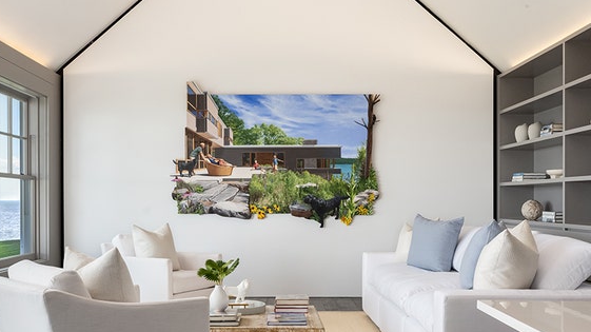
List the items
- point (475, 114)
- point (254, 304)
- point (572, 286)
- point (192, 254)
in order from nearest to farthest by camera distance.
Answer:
point (572, 286) → point (254, 304) → point (192, 254) → point (475, 114)

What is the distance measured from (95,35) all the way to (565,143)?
15.3 feet

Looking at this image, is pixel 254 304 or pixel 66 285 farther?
pixel 254 304

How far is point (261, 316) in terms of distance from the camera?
4.69m

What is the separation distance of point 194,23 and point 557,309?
568 centimetres

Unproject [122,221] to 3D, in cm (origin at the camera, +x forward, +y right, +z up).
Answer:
(717, -181, -58)

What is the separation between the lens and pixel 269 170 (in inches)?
283

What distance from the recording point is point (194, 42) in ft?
23.6

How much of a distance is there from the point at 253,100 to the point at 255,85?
0.53 ft

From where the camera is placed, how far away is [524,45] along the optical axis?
646 centimetres

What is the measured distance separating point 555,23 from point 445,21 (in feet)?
5.41

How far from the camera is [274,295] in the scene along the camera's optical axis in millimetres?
7174

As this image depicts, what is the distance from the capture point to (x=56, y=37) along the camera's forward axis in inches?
256

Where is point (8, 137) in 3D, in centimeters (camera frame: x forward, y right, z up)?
(635, -268, 27)

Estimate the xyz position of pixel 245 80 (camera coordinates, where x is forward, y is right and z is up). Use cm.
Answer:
(721, -52, 90)

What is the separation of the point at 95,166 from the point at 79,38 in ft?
4.34

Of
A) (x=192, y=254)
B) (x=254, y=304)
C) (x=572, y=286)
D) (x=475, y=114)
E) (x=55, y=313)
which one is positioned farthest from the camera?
(x=475, y=114)

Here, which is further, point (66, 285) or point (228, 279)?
point (228, 279)

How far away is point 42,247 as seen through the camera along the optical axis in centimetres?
684

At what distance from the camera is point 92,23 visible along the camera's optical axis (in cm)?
680

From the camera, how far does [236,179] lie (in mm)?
7178

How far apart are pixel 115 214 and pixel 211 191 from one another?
1037 millimetres

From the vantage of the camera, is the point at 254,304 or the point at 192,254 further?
the point at 192,254
